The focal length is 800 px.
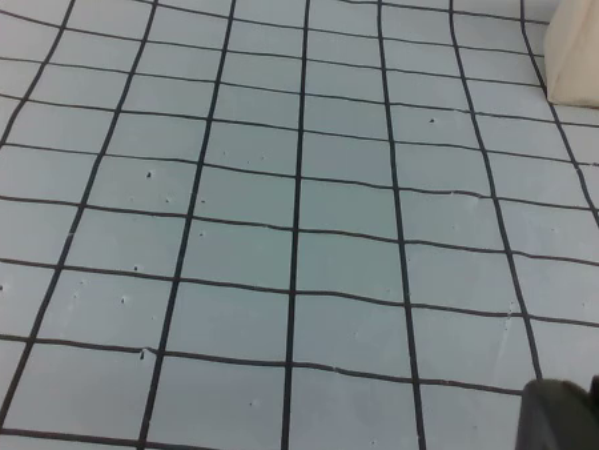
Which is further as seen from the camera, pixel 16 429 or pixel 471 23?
pixel 471 23

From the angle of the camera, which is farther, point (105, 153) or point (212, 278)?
point (105, 153)

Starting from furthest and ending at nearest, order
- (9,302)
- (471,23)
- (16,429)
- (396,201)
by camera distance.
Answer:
(471,23) > (396,201) > (9,302) > (16,429)

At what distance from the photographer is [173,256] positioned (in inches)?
14.49

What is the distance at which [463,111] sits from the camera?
1.602 feet

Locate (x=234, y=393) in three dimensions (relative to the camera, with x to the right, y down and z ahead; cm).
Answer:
(-2.5, 6.6, 31.5)

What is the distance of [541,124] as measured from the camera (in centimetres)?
48.6

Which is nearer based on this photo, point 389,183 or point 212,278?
point 212,278

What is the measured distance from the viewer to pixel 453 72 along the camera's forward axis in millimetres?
522

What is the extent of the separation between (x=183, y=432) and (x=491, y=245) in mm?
184

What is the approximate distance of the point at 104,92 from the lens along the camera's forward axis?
18.25 inches

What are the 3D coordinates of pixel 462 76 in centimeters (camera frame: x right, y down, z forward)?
(10.4, -9.5, 51.9)

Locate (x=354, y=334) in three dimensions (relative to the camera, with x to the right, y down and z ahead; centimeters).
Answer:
(2.4, 4.7, 34.5)

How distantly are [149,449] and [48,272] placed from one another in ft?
0.334

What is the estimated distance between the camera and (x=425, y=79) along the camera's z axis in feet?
1.678

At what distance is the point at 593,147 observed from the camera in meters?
0.474

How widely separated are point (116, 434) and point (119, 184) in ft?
0.483

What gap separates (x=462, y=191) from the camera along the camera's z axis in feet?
1.409

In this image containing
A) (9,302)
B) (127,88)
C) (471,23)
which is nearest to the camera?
(9,302)

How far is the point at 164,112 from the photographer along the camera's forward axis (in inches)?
17.91

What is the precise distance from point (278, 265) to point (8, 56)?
0.231 m

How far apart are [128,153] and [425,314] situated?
177 millimetres

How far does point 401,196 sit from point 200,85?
14.4 centimetres
